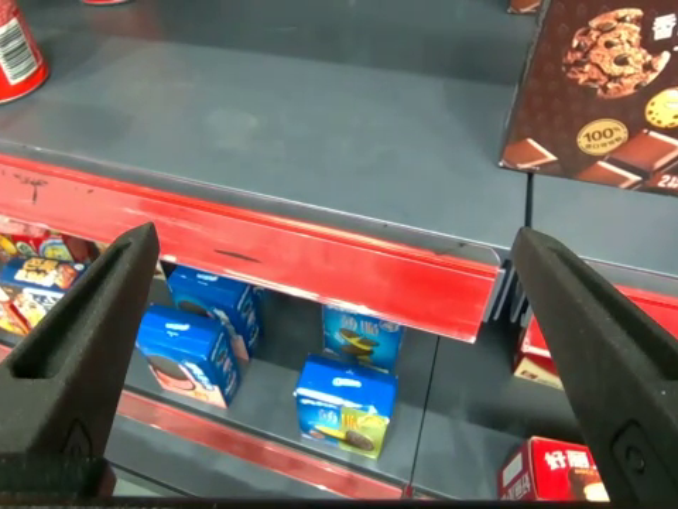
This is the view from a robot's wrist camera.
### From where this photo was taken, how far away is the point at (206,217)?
About 0.231 m

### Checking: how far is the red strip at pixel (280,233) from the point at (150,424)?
About 0.485 m

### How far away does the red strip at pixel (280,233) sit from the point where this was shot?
About 0.222 m

